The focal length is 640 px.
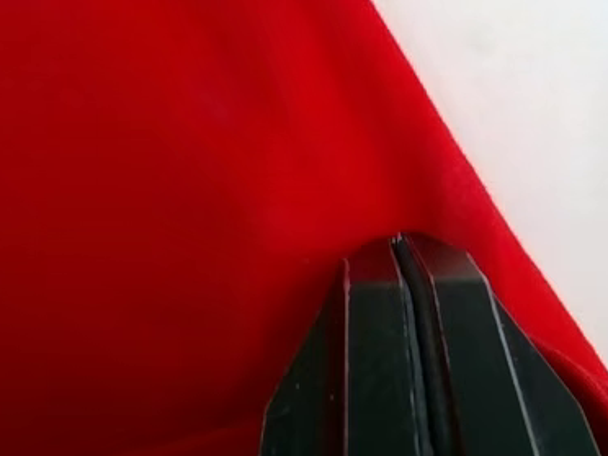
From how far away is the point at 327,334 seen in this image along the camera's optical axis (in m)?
0.071

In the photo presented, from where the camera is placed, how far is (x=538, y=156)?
4.22 inches

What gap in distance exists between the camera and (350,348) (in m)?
0.065

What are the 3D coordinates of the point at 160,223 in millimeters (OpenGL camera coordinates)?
(-21, 1, -98)

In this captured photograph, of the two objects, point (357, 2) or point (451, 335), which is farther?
point (357, 2)

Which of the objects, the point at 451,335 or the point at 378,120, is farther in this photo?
the point at 378,120

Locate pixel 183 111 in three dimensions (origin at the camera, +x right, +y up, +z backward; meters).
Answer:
(-0.019, 0.018, -0.101)

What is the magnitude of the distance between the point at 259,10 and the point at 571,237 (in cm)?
6.4

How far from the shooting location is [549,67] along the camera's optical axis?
110mm

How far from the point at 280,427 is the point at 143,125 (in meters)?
0.057

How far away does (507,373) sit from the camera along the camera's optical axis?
0.200ft

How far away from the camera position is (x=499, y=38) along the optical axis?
112 mm

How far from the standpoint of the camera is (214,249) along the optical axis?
96mm

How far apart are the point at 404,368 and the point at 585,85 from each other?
7.3 centimetres

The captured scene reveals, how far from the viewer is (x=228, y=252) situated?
0.096 meters

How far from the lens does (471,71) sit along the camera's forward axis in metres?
0.111

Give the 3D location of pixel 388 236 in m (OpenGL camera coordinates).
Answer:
(0.013, -0.001, -0.095)

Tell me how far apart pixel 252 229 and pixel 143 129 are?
0.078 ft

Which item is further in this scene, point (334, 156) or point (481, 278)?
point (334, 156)

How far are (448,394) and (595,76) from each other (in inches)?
2.99

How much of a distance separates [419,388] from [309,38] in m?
0.061
